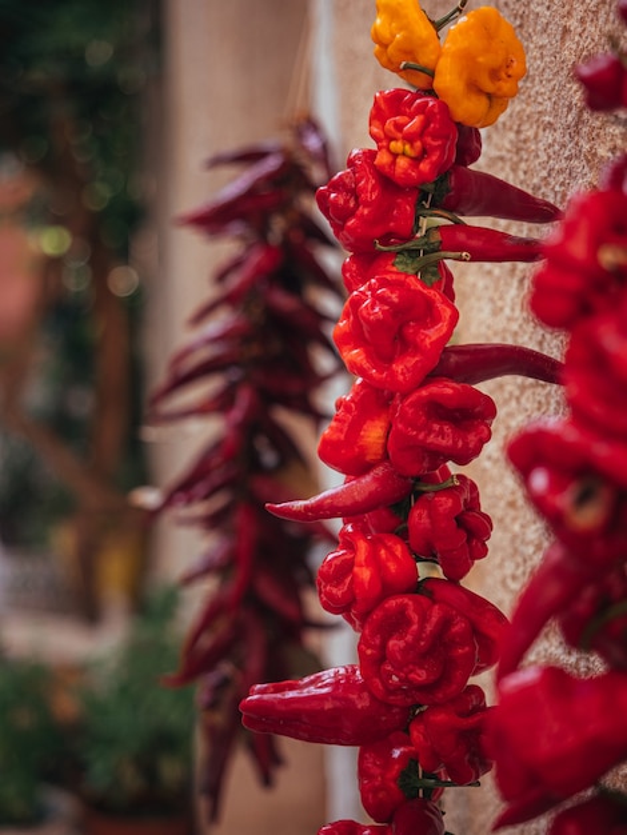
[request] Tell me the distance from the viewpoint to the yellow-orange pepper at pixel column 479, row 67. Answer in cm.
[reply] 67
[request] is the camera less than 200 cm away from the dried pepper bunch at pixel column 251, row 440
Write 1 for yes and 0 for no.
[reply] 1
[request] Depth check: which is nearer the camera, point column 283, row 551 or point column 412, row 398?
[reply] point column 412, row 398
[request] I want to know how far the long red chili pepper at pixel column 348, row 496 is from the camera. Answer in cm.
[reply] 67
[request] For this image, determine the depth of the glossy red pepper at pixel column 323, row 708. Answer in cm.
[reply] 69
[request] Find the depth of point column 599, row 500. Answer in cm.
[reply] 51
